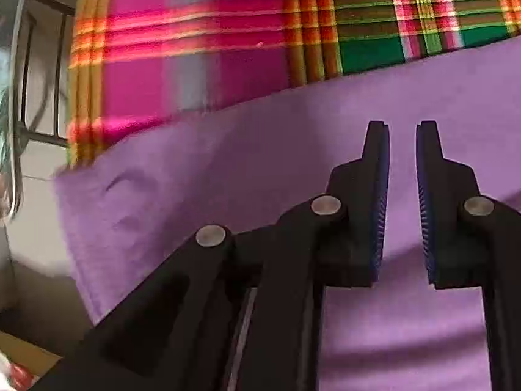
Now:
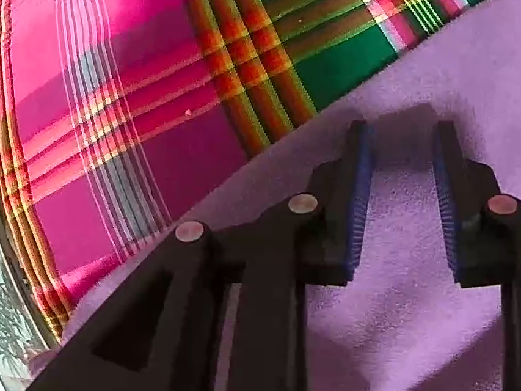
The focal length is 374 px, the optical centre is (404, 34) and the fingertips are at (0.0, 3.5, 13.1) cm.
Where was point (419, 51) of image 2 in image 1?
[420, 63]
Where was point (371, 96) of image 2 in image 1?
[380, 77]
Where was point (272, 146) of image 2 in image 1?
[308, 85]
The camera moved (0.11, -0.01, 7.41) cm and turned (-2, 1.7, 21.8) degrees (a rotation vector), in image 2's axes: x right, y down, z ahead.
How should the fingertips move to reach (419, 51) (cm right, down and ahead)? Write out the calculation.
In image 1: (420, 63)
Lens distortion: small
With the camera's turn undone = (420, 63) rotated by (2, -1.7, -21.8) degrees = (416, 44)
Disparity in y = 44 - 51 = -7 px, too small to triangulate
Estimated depth ≈ 13.9 cm
Right of the camera = (x - centre x) * depth / focal length = (419 - 404) * 13.9 / 374 = 0.6 cm
Down from the camera = (y - centre y) * depth / focal length = (51 - 34) * 13.9 / 374 = 0.6 cm
Offset = (right, down, depth) - fingertips = (0.6, 0.6, 13.9) - (0.0, 3.5, 13.1) = (0.6, -2.9, 0.8) cm
Between the fingers? no
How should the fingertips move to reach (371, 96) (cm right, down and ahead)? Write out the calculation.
In image 1: (380, 77)
Lens distortion: small
With the camera's turn undone = (380, 77) rotated by (2, -1.7, -21.8) degrees = (384, 72)
Disparity in y = 72 - 96 = -24 px
Pixels from centre = 72 - 34 = 38 px
Depth = (focal length * move down - pixels from centre * move ahead) / disparity = (374 * (-0.01) - 38 * 7.41) / (-24) = (-3.74 - 281.58) / (-24) = -285.32 / (-24) = 11.9 cm
Right of the camera = (x - centre x) * depth / focal length = (371 - 404) * 11.9 / 374 = -1.1 cm
Down from the camera = (y - centre y) * depth / focal length = (96 - 34) * 11.9 / 374 = 2.0 cm
Offset = (right, down, depth) - fingertips = (-1.1, 2.0, 11.9) - (0.0, 3.5, 13.1) = (-1.1, -1.5, -1.2) cm
Between the fingers? maybe
